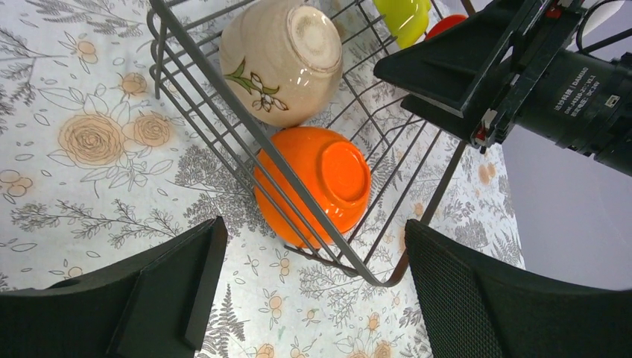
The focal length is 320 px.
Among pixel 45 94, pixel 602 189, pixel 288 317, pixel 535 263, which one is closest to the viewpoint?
pixel 45 94

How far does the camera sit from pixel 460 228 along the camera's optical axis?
519 mm

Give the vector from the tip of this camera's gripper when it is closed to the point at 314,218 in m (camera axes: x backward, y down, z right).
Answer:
(-0.103, 0.009, -0.001)

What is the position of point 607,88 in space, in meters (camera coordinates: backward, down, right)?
(-0.193, -0.057, 0.177)

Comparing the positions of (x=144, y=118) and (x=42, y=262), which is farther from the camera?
(x=144, y=118)

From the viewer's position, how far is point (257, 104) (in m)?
0.275

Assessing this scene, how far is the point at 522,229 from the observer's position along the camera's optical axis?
2.316 feet

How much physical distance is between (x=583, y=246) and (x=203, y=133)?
2.433 feet

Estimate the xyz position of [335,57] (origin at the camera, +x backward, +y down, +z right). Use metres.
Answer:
(-0.278, -0.108, 0.015)

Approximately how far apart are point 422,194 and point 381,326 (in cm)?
19.8

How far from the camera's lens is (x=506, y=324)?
0.068 m

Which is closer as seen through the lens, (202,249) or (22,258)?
(202,249)

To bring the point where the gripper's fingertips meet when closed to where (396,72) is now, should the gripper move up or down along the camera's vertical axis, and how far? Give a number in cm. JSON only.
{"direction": "up", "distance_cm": 9.8}

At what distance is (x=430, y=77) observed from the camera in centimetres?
21.6

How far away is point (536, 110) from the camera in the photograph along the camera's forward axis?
0.709 feet

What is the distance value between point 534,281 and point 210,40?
0.320 metres

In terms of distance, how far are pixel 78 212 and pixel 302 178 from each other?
0.518 feet

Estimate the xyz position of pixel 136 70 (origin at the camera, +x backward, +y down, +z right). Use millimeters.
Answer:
(-259, -91, -147)

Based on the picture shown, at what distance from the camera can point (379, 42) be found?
477 millimetres

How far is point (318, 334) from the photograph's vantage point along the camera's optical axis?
1.035 ft

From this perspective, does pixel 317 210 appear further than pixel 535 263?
No

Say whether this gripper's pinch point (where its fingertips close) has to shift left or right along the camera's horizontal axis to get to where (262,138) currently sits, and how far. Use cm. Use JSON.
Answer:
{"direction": "left", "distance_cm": 3.0}

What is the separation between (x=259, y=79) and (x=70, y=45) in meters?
0.139

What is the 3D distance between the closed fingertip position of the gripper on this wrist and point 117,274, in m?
0.085

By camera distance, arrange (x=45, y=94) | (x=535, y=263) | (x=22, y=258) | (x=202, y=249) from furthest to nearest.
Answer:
(x=535, y=263)
(x=45, y=94)
(x=22, y=258)
(x=202, y=249)

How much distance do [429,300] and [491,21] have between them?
17.8 centimetres

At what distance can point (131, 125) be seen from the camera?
0.815 feet
